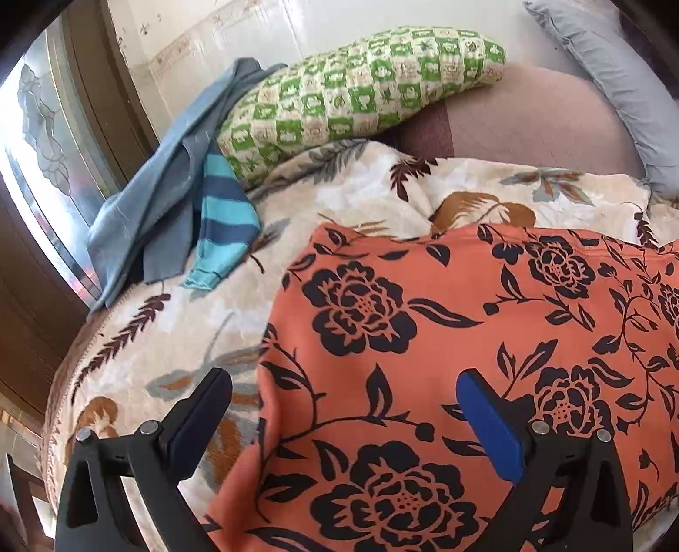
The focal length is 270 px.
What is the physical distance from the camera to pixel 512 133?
349 mm

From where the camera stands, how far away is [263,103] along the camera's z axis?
1.182 ft

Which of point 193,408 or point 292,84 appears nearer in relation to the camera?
point 193,408

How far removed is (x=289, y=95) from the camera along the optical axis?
13.89 inches

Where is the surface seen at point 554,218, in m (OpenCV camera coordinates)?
(0.261, -0.075, 0.241)

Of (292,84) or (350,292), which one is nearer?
(350,292)

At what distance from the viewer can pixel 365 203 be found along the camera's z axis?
33.2 cm

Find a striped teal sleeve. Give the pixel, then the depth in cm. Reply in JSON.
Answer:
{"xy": [221, 221], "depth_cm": 34.9}

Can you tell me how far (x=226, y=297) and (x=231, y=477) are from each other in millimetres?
192

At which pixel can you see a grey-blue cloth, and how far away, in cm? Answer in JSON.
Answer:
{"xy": [155, 203], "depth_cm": 32.0}

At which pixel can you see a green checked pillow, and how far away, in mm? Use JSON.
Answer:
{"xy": [356, 95], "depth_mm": 325}

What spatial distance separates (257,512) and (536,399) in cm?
15.9

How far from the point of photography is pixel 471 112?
0.356m

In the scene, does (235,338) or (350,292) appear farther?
(235,338)

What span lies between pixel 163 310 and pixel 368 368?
10.90 inches

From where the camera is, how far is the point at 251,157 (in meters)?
0.374

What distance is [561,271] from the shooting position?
16.6 centimetres

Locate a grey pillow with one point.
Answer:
(625,69)

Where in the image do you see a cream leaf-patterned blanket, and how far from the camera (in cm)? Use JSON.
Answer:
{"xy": [182, 325], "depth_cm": 25.2}

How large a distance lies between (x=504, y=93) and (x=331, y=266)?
0.452m

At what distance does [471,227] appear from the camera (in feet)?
0.695

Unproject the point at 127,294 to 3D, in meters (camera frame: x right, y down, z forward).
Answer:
(-0.352, 0.023, 0.338)
